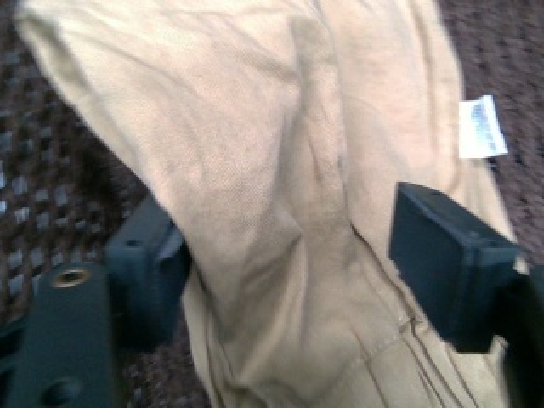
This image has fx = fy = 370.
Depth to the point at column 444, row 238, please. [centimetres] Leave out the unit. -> 8.1
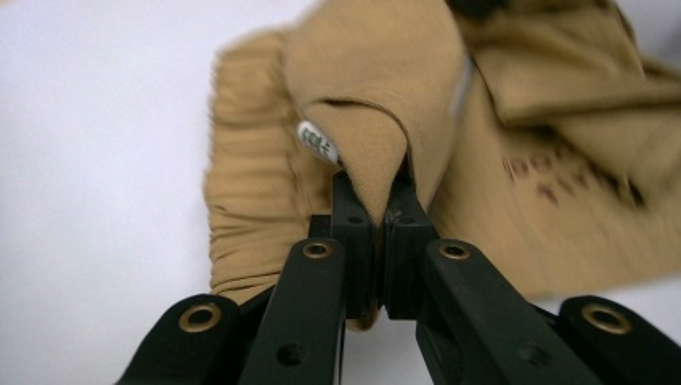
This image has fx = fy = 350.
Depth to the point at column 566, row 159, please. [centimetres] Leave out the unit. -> 16.1
